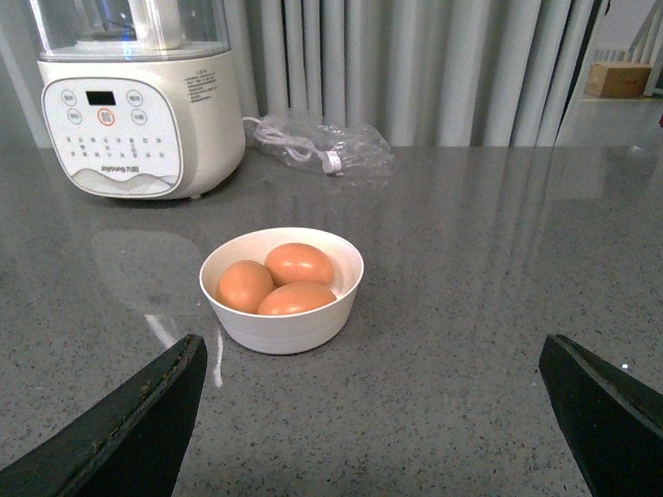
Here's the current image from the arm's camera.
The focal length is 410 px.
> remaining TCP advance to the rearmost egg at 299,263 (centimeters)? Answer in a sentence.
Counting only the direction the gripper points, the rearmost egg at 299,263 is ahead of the jaw tips by 19.6 centimeters.
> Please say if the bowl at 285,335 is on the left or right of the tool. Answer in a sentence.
Relative to the gripper, the bowl at 285,335 is on the left.
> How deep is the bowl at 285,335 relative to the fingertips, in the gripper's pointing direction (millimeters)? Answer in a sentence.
Along where the gripper points, the separation between its tips and the bowl at 285,335 is 129 millimeters.
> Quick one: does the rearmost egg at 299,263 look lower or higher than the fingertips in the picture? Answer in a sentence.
In the picture, the rearmost egg at 299,263 appears higher than the fingertips.
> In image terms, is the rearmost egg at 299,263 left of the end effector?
Yes.
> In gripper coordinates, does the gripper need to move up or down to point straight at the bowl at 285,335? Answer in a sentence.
In the end effector's frame, pointing straight at the bowl at 285,335 requires the gripper to move down.
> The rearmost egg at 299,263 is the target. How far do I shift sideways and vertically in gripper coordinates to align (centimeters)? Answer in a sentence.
The in-plane displacement from the gripper axis to the rearmost egg at 299,263 amounts to 3.4 centimeters to the left and 9.6 centimeters down.
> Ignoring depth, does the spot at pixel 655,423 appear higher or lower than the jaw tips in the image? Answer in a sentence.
The spot at pixel 655,423 is lower in the image.
